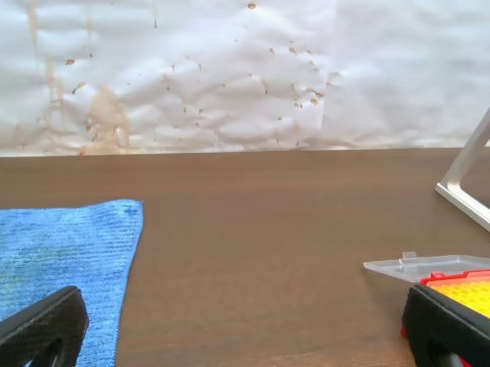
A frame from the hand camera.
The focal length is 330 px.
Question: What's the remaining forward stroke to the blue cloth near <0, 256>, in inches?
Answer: 7.5 in.

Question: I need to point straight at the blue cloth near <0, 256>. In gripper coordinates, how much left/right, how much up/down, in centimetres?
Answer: 26.4 cm to the left / 15.0 cm down.

